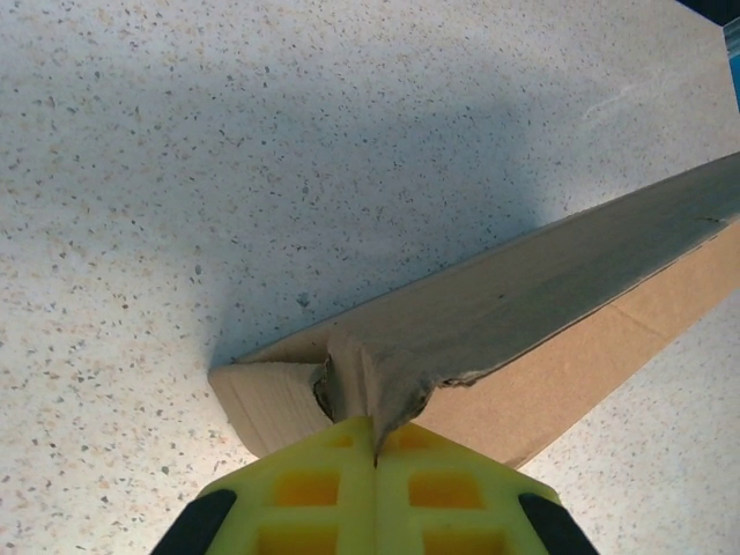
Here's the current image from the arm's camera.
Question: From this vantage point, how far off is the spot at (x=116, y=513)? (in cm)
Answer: Its depth is about 21.3 centimeters.

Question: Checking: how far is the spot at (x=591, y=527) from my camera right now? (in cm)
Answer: The camera is 35.2 centimeters from the spot at (x=591, y=527).

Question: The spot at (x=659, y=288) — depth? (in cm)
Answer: Maybe 16.1 centimeters.

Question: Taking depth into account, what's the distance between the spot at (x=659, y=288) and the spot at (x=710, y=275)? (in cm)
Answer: About 4.5 centimeters, straight-line.

